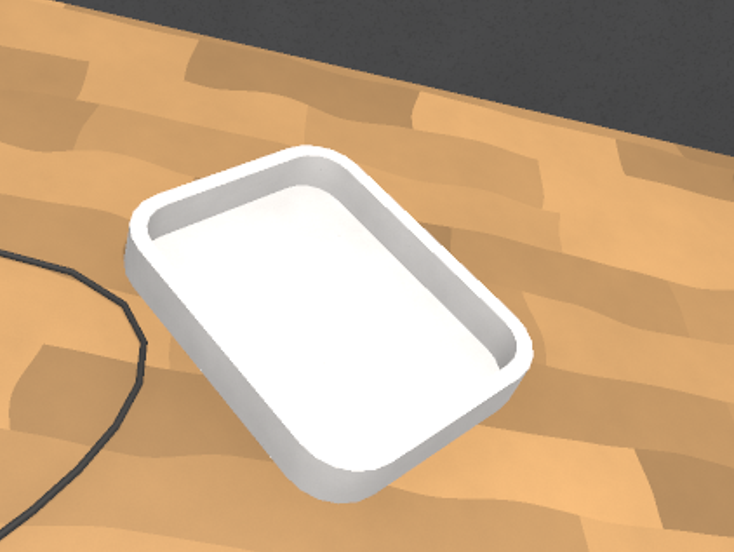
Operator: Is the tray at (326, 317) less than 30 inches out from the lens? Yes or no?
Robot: yes
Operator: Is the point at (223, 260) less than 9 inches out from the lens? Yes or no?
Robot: no
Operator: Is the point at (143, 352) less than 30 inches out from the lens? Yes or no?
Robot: yes
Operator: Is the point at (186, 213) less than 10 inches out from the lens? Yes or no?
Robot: no
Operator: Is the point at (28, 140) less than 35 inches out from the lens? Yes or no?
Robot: yes
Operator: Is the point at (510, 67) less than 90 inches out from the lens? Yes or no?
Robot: yes
